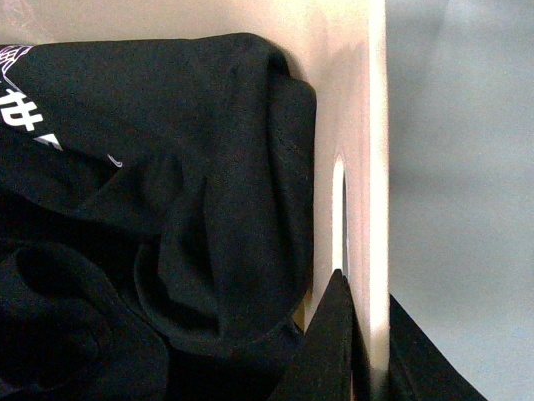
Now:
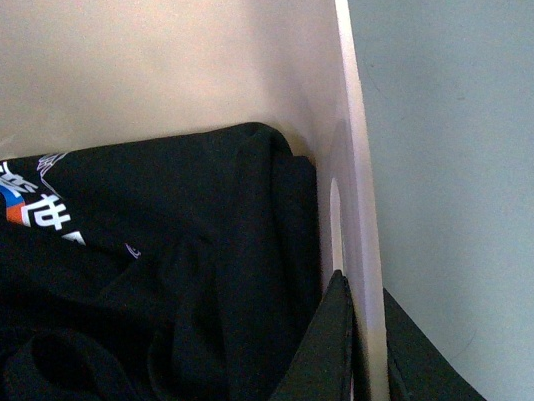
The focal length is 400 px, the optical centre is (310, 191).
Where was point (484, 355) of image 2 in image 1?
[481, 207]
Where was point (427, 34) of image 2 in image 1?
out of view
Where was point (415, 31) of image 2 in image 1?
out of view
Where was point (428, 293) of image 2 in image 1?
[447, 151]
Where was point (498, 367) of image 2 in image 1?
[490, 217]
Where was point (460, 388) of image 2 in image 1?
on the gripper
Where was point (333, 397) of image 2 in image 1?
on the gripper
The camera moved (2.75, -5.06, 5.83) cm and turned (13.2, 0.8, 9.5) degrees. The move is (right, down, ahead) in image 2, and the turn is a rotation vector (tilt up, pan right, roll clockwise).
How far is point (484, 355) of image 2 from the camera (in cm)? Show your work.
Same point in image 1: (481, 207)
Lens distortion: small
Corrected for the turn = (481, 207) rotated by (-13.2, -0.8, -9.5) degrees = (487, 272)
Shift in y = 272 - 355 = -83 px
Pixels from centre = 272 - 191 = 81 px
Depth = (focal length × move down - pixels from centre × move ahead) / shift = (400 × (-5.06) - 81 × 5.83) / (-83) = (-2024 - 472.23) / (-83) = -2496.23 / (-83) = 30.1 cm
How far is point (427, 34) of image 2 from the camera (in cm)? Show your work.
Same point in image 1: out of view, so can't triangulate
Estimated depth ≈ 36.1 cm
